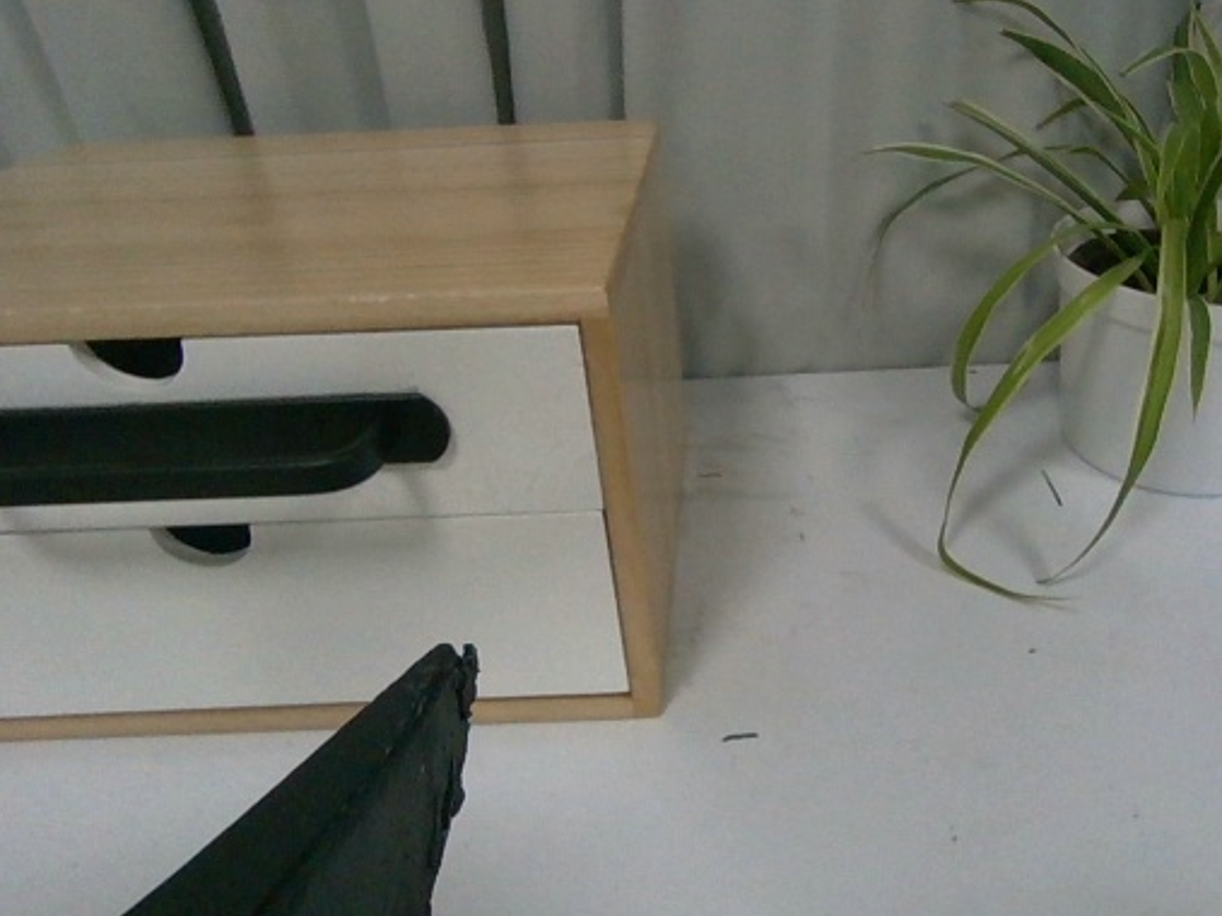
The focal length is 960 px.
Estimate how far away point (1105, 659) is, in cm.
46.4
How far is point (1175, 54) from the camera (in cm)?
53.6
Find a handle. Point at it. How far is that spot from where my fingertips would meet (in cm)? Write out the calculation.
Where the fingertips would meet: at (818, 649), depth ~ 10.0 cm
Handle: at (201, 449), depth ~ 33.2 cm
Forward = object depth - fingertip depth = 33.2 - 10.0 = 23.2 cm
Right of the fingertips ~ -19.7 cm
Down from the fingertips ~ -1.7 cm
Total distance = sqrt(forward**2 + right**2 + down**2) = sqrt(23.2**2 + (-19.7)**2 + (-1.7)**2) = 30.5 cm
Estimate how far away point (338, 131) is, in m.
0.614
